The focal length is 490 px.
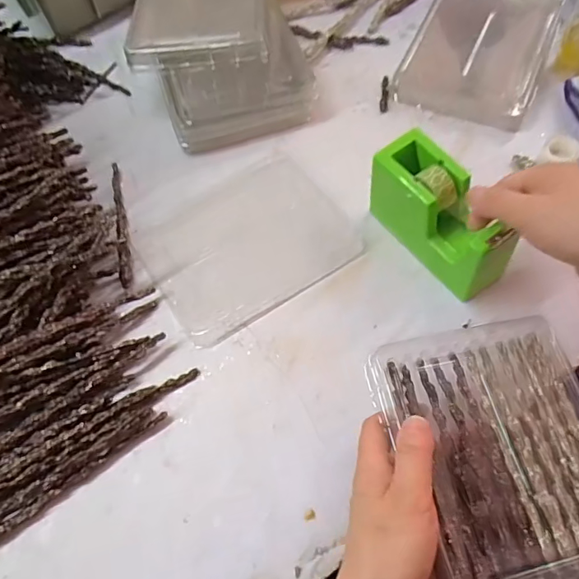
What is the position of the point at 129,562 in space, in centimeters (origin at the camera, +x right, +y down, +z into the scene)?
(-11.4, 19.5, 33.8)

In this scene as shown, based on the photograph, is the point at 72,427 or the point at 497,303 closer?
the point at 72,427

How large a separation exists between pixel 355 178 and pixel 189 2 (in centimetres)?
27.2

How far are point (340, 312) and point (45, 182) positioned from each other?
0.27m

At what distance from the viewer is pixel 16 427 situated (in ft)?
1.24

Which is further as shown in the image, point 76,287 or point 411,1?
point 411,1

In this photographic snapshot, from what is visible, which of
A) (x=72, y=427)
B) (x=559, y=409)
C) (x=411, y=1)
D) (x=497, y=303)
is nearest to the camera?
(x=559, y=409)

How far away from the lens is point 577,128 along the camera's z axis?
1.690ft

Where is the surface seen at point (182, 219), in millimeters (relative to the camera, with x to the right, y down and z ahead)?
(-103, -67, 494)

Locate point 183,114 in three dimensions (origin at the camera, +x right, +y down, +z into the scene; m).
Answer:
(-0.104, -0.171, 0.514)

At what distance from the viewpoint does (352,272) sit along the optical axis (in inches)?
17.75

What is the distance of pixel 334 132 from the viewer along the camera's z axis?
1.755 feet

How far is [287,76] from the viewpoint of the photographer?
52.8cm

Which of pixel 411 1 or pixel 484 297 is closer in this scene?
pixel 484 297

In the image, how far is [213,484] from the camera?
0.36 metres

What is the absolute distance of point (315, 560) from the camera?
0.33 metres

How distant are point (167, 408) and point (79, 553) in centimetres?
11.9

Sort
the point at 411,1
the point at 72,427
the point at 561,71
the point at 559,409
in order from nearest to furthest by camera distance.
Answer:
the point at 559,409, the point at 72,427, the point at 561,71, the point at 411,1

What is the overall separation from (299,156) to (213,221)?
0.11m

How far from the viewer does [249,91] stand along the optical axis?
20.81 inches

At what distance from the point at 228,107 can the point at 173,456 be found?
351 millimetres

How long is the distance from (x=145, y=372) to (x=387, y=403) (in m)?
0.20

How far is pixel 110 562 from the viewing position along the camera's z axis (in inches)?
13.37
